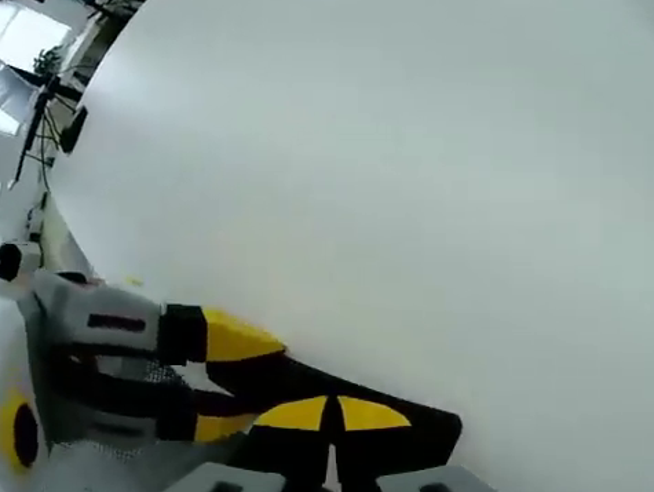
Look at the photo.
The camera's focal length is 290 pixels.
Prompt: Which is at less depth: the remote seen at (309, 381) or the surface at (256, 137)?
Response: remote seen at (309, 381)

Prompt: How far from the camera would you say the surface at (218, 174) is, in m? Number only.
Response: 0.202

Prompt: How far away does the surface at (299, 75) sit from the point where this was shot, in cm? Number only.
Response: 18.8

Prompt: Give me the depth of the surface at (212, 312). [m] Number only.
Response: 0.128

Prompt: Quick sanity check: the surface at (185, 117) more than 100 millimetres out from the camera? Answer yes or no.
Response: yes

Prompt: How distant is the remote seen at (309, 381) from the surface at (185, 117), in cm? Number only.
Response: 24.7

